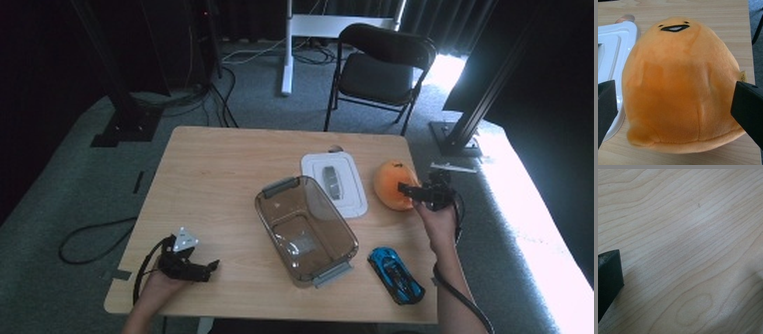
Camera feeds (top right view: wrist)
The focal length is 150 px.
In the comparison between the point at <733, 42> and the point at <714, 120>, the closer to the camera is the point at <714, 120>.
The depth at the plush at pixel <678, 64> is 99 millimeters.
The distance from the camera to the point at <679, 143> is 119 millimeters.
The point at <650, 127> is at a depth of 107 millimeters.
The direct distance between the point at <733, 42> and the plush at pixel <678, 64> works out to 185 millimeters.
Between the point at <639, 80> and the point at <633, 149>, the greater distance from the camera belongs to the point at <633, 149>.
The depth at the point at <695, 146> is 122 millimeters.
